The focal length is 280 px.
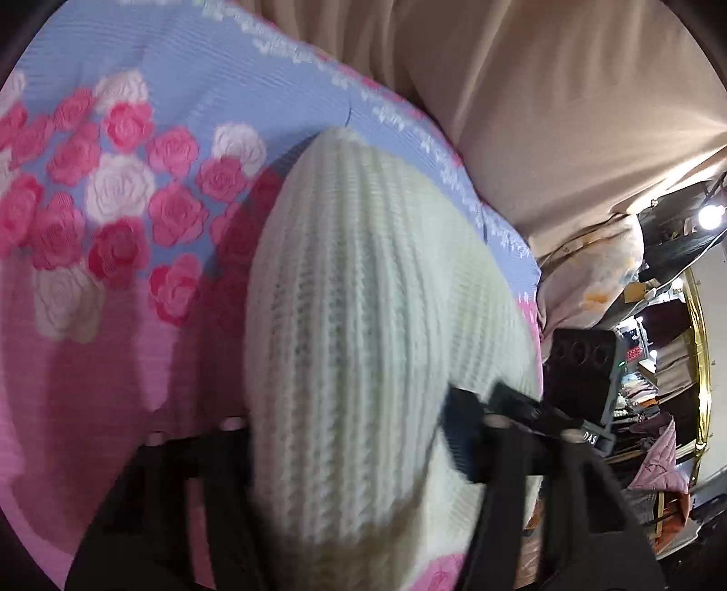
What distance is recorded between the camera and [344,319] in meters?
0.081

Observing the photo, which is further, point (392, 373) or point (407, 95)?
point (407, 95)

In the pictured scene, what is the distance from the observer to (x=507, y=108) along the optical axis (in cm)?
32.7

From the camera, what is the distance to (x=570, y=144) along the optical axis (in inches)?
13.94

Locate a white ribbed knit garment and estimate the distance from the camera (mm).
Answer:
(363, 296), 84 mm

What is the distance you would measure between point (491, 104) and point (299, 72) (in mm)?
332

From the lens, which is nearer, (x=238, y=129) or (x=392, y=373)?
(x=392, y=373)

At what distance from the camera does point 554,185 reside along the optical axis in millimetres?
489

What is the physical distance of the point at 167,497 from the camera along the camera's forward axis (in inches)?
1.84

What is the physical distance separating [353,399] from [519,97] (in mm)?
477

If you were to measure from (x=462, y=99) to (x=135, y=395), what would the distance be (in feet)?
1.647

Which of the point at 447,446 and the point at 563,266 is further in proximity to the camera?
the point at 563,266

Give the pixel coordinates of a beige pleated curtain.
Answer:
[545,99]

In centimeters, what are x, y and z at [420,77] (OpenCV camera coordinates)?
(9.3, -33.9, 32.5)

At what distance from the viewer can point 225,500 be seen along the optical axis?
0.049m

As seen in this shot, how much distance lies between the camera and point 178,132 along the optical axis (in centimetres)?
9.3

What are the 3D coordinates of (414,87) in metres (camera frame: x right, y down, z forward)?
(0.088, -0.341, 0.352)

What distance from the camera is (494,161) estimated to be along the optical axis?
0.457m

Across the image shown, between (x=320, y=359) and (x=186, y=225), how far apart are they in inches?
3.09
